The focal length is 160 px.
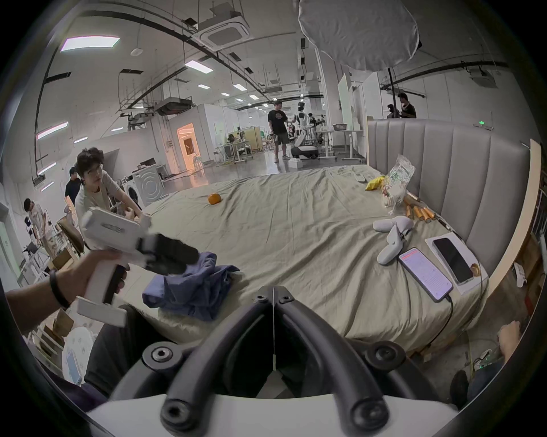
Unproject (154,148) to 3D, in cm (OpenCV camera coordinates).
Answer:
(-586.6, -344.7, 604.2)

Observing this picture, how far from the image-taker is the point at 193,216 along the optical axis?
769mm

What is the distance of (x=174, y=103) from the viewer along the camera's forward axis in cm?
486.5

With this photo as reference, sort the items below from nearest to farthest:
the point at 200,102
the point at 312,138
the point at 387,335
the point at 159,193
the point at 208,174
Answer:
1. the point at 387,335
2. the point at 159,193
3. the point at 312,138
4. the point at 208,174
5. the point at 200,102

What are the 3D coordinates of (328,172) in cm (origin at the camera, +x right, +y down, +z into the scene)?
(37.5, -32.0, 104.2)

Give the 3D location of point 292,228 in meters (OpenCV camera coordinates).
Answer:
(0.063, 0.032, 0.537)

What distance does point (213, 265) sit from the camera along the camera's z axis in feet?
1.173

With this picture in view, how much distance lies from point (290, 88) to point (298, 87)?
40.7 cm

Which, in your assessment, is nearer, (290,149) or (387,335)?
(387,335)

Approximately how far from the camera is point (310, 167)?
3.264m

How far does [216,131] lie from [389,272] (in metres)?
8.131

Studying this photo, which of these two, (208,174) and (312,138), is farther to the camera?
(208,174)

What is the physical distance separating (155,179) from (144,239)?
3121mm

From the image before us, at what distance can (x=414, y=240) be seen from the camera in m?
0.357

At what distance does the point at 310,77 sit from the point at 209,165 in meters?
6.215

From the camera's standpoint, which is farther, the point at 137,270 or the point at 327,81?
the point at 327,81

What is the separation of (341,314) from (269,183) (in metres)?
0.877

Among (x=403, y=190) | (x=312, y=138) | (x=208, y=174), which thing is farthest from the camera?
(x=208, y=174)

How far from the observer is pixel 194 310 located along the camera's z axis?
289 millimetres

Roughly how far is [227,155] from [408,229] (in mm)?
7338

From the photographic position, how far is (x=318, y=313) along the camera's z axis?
27.0cm

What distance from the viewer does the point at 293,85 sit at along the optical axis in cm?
603.8

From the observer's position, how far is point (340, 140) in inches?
191.09
